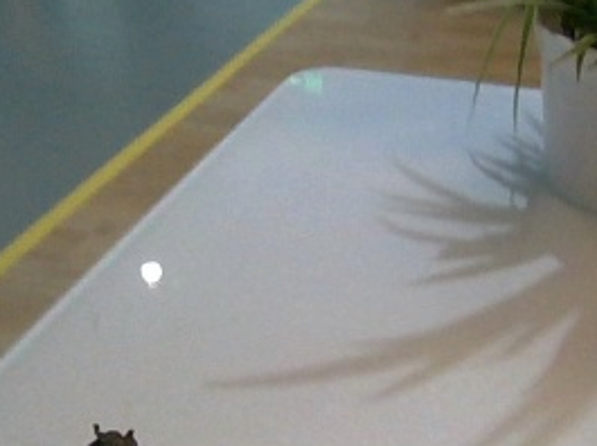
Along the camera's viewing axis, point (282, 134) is 0.81m out.
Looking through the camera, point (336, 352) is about 0.54m away.
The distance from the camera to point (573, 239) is 0.64m.
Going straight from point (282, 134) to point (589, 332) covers 0.36m.
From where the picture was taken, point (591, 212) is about 0.67m away.
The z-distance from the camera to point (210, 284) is 0.62m.
